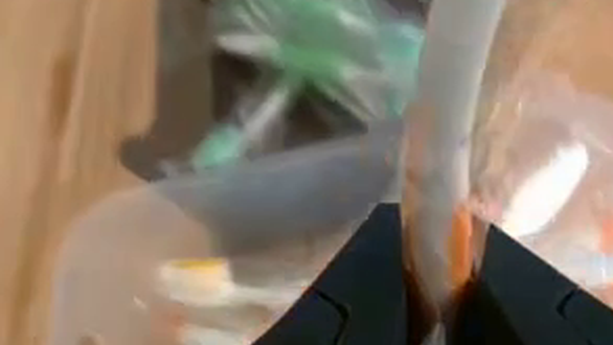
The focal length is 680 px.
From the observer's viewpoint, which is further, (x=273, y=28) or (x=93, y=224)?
(x=273, y=28)

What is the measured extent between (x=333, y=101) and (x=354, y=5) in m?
0.05

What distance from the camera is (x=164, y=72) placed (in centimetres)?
38.0

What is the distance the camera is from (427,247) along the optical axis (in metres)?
0.09

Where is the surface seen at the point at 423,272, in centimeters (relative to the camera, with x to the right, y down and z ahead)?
(1.5, 1.3, 8.9)

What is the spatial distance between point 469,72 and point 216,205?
20.9 centimetres

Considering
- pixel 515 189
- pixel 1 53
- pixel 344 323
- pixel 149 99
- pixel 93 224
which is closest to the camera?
pixel 344 323

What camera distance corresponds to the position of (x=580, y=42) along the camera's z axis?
1.055 ft

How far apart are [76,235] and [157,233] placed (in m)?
0.03

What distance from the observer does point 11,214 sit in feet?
1.19

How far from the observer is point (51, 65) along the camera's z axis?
0.41 metres

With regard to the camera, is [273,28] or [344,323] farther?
[273,28]

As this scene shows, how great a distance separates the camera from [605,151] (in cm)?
19.7

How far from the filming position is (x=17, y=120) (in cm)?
39.7

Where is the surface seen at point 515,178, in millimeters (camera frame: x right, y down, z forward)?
(62, 2, 196)

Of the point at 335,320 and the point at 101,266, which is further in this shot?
the point at 101,266

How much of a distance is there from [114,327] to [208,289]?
0.04 m

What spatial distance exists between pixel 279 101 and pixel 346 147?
9.3 centimetres

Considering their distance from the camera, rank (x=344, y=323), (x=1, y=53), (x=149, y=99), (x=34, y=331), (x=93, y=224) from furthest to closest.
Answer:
1. (x=1, y=53)
2. (x=149, y=99)
3. (x=34, y=331)
4. (x=93, y=224)
5. (x=344, y=323)

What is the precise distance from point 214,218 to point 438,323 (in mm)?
199

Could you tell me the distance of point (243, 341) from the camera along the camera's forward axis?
0.25 metres

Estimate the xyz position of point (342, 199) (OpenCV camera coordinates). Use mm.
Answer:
(14, 9, 248)

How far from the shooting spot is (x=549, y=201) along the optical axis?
19.4 cm
